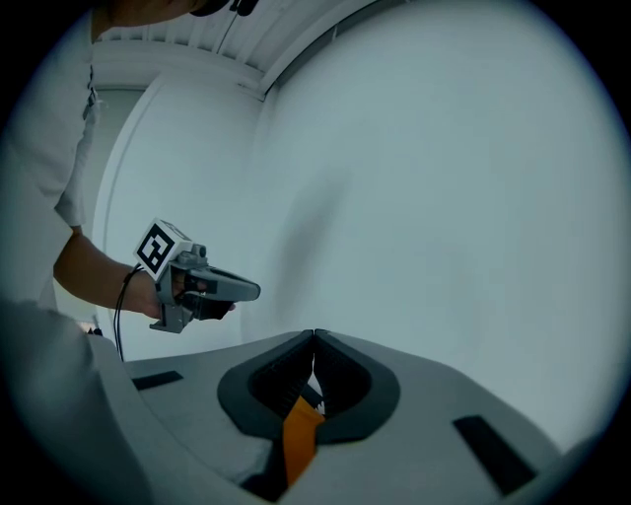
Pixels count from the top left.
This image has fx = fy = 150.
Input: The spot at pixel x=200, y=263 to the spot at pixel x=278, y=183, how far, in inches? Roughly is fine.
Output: roughly 25in
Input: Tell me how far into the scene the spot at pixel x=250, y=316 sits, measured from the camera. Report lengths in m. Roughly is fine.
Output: roughly 0.86m
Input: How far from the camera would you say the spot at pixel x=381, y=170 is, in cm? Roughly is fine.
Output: roughly 35cm
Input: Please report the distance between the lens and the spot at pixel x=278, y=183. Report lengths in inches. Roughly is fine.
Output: roughly 28in
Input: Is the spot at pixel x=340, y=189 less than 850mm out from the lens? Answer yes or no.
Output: yes
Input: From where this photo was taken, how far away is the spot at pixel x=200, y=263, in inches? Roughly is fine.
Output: roughly 8in
